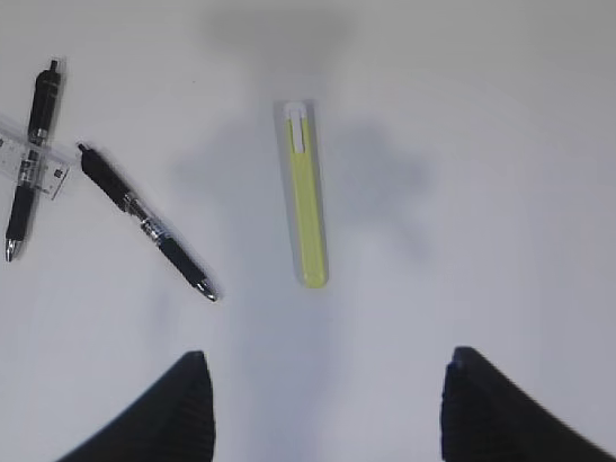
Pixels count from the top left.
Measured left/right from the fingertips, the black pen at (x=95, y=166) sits 15.5 cm to the left.
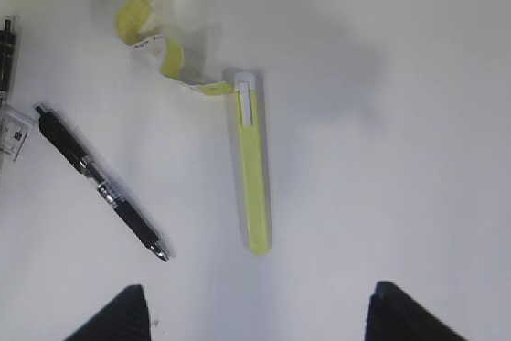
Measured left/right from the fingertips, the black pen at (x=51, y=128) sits 14.4 cm to the left.
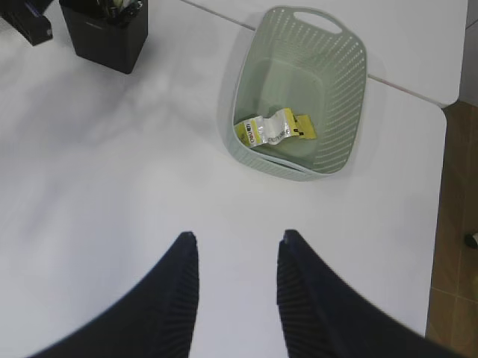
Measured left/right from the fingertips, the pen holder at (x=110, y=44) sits 14.2 cm to the left.
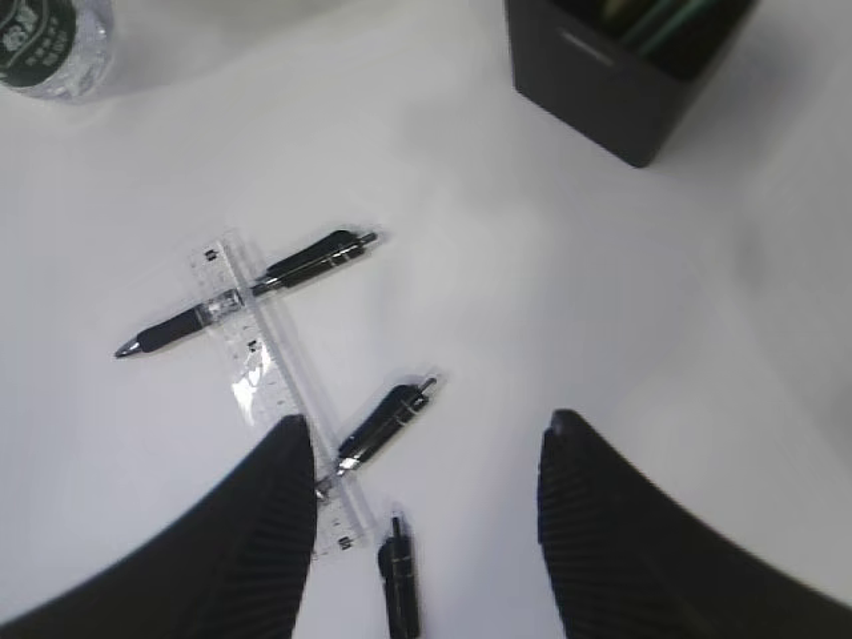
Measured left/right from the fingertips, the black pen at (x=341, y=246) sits 3.5 cm to the left.
